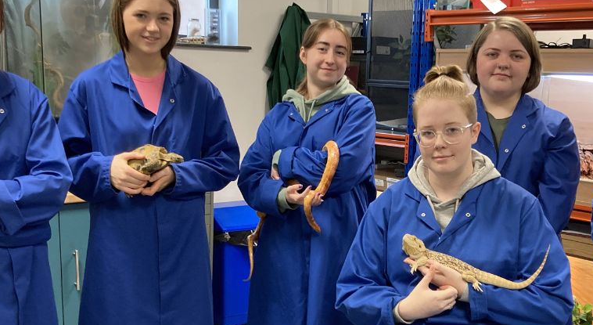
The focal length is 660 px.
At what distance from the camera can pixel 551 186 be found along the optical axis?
82.4 inches

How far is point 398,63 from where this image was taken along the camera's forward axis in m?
4.96

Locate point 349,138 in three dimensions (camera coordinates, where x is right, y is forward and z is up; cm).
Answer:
(18, 221, 8)

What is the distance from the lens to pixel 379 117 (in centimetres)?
505

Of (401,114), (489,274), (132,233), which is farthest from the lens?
(401,114)

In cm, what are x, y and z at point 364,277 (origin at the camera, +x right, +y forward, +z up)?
(18, 176, -31)

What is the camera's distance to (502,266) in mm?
1638

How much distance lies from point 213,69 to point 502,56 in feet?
9.80

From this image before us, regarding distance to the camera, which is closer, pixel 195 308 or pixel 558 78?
pixel 195 308

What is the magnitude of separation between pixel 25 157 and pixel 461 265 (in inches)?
49.7

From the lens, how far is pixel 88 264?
210 cm

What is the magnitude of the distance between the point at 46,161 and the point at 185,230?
1.52 feet

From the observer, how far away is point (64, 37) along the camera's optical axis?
11.4 feet

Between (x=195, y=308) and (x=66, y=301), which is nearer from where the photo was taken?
(x=195, y=308)

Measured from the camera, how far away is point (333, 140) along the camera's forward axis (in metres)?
2.22

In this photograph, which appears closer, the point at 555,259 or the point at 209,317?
the point at 555,259

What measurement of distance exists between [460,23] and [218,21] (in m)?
2.38

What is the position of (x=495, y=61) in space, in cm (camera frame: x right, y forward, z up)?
(65, 211, 33)

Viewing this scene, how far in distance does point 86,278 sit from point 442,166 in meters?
1.15

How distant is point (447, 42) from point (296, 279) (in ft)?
6.38

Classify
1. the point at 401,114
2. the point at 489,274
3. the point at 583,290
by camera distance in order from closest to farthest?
the point at 489,274 → the point at 583,290 → the point at 401,114

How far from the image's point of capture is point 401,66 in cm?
494

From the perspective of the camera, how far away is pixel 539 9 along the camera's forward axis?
2.89 meters
